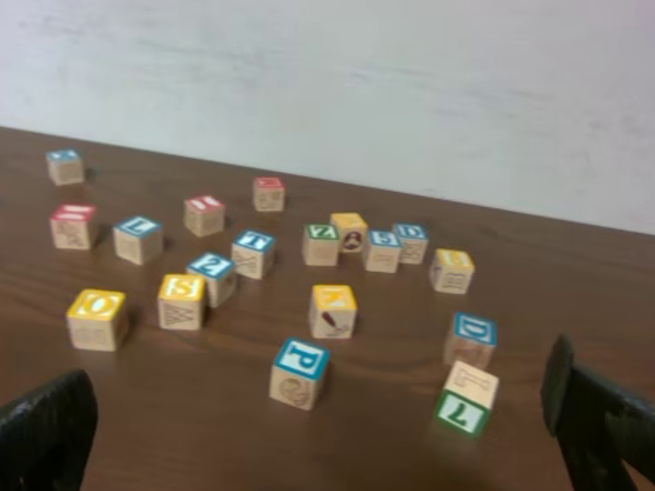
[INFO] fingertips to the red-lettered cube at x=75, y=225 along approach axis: 29 centimeters
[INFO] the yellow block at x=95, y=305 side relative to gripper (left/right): Left
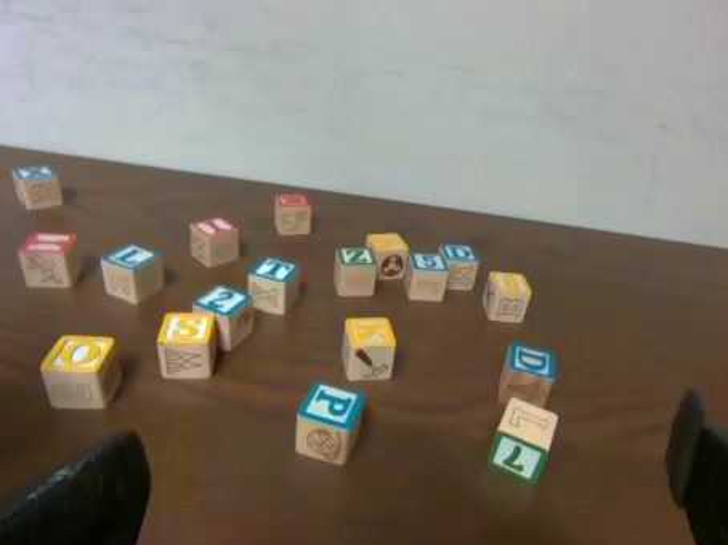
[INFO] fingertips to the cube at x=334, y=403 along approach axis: 16 centimeters
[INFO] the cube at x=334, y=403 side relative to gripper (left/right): Left
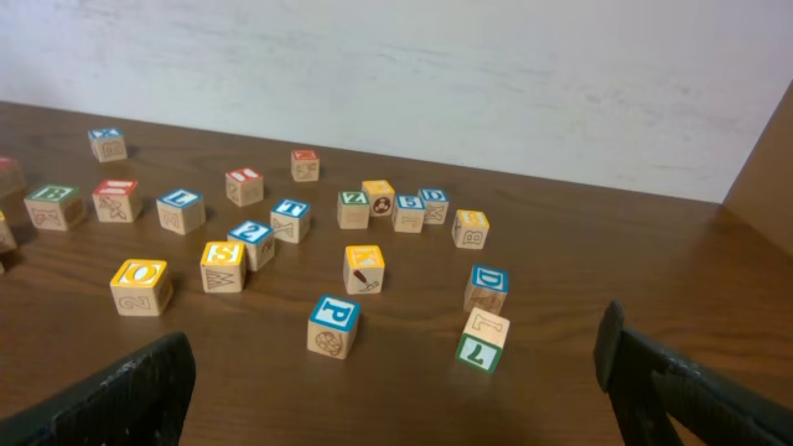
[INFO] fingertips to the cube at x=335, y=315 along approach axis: 16 centimeters
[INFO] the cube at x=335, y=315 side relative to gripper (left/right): Left
